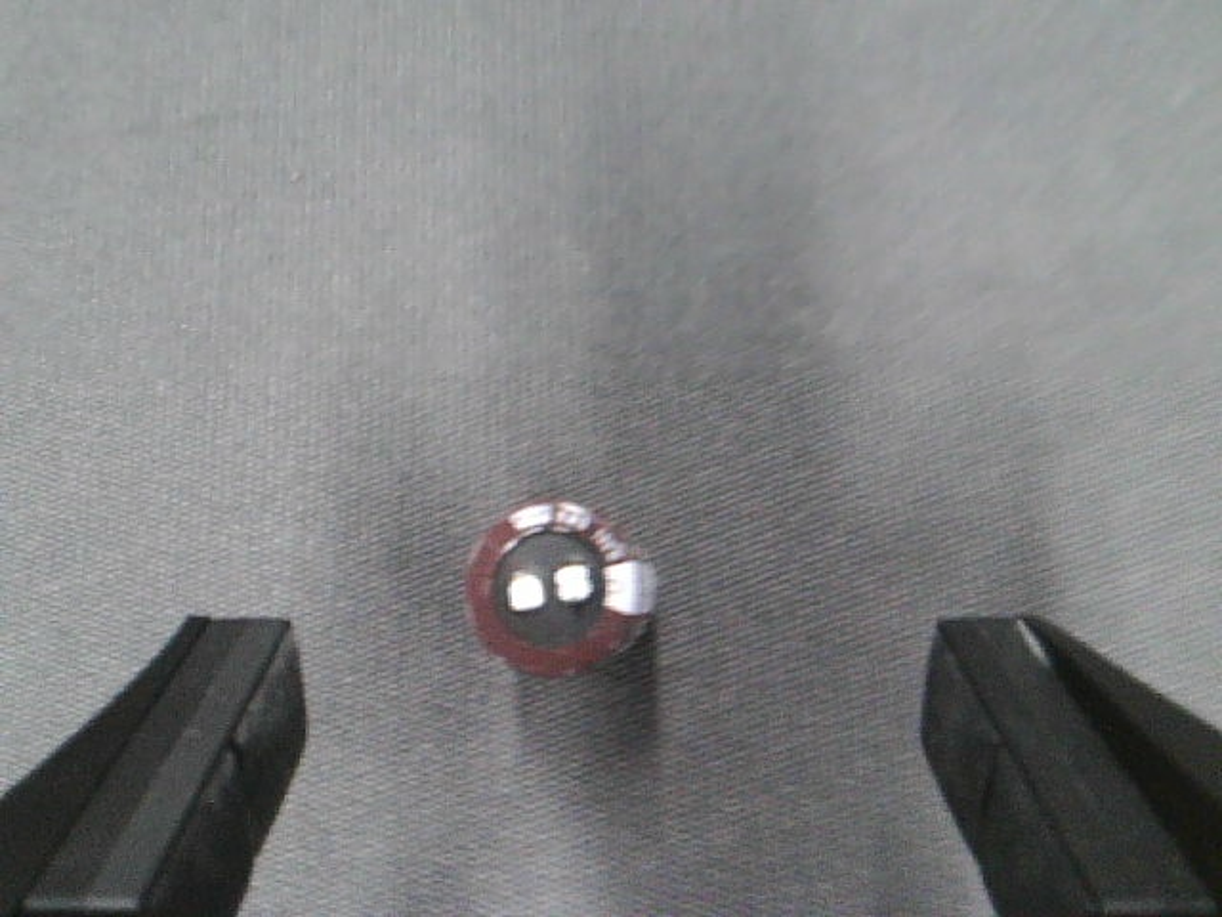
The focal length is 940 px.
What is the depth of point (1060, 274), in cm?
20.3
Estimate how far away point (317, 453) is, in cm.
21.1
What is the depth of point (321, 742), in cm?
19.9
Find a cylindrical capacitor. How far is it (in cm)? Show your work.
Pixel: (558, 583)
Opposite edges: (486, 533), (621, 648)
Size in pixels = sqrt((621 - 486)^2 + (648 - 533)^2) = 177 px
True size: about 3.1 cm
Distance = focal length * true size / size in pixels = 940 * 3.1 / 177 = 16.5 cm
